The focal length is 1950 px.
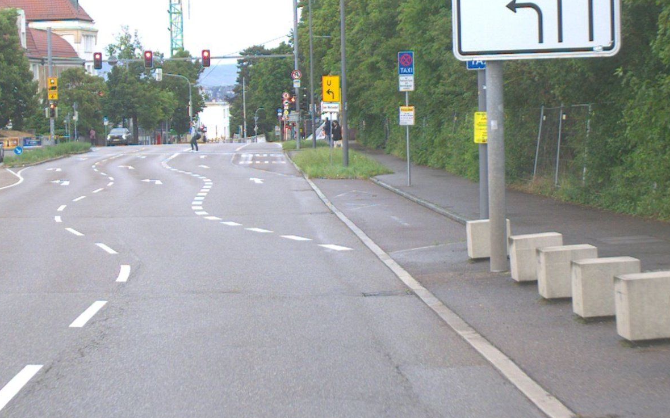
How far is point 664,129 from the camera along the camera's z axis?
32.7 m

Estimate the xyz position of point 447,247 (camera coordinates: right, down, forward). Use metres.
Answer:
(1.52, 0.52, 26.29)

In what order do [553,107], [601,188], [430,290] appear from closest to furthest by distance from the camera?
[430,290], [601,188], [553,107]

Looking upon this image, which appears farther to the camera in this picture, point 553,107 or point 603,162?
point 553,107

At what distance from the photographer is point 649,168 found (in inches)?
1362

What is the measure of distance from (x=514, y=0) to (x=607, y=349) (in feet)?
27.8

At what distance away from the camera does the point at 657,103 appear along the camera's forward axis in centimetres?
3290

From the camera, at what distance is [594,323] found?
15930 mm

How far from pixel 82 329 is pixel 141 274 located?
6837 mm

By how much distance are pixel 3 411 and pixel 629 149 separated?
26.8m

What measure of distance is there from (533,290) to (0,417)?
922cm

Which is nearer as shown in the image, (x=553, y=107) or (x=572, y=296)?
(x=572, y=296)

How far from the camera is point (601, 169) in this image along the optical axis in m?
40.5

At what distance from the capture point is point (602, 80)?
123 feet

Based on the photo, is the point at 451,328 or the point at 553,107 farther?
the point at 553,107

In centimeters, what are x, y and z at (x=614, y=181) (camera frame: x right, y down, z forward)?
(565, -55, 3951)

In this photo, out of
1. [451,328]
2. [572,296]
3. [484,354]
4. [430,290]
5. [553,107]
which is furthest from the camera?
[553,107]

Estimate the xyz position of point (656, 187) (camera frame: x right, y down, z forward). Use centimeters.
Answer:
(563, -38, 3424)

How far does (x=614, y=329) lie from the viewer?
15.2m

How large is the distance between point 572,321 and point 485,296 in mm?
2957

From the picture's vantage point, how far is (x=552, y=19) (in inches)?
847

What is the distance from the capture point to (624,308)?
16.1 metres

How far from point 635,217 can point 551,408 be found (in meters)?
19.0
